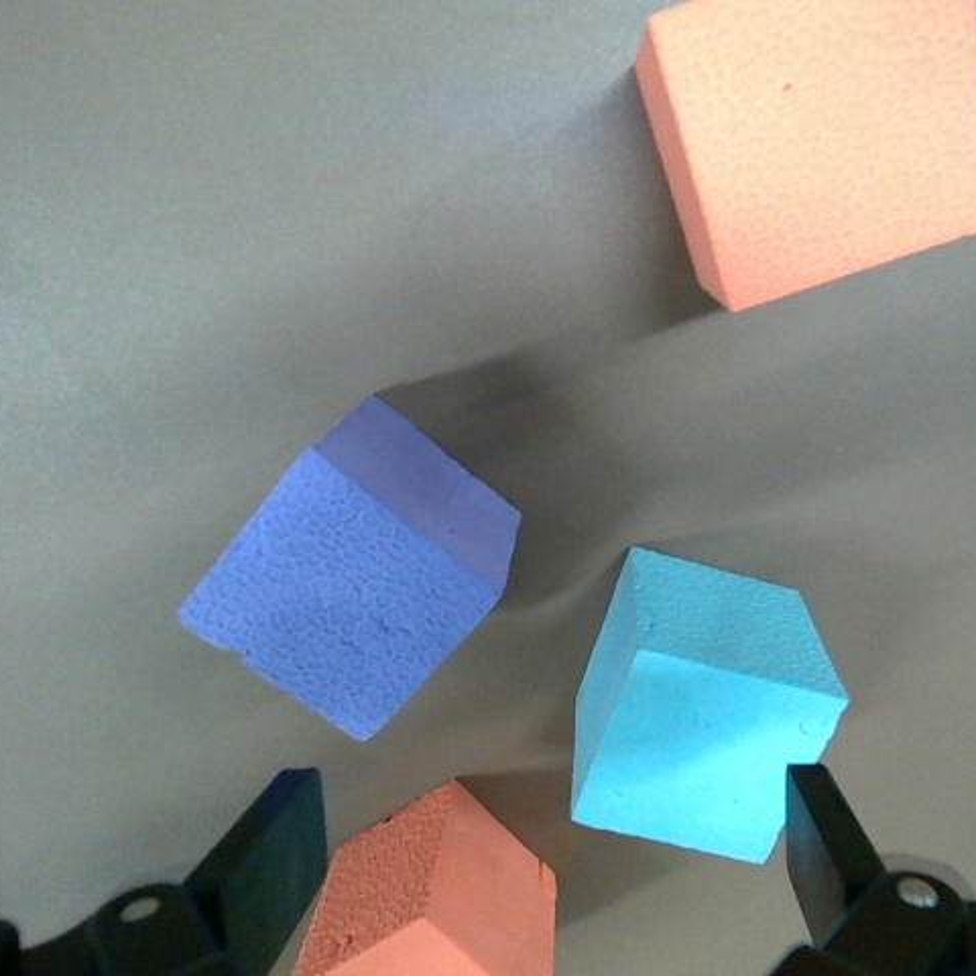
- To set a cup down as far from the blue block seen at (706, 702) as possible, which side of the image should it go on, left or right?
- left
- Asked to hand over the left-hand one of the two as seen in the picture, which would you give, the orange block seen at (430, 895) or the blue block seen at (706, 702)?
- the orange block
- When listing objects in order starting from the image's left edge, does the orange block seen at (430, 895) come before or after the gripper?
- before
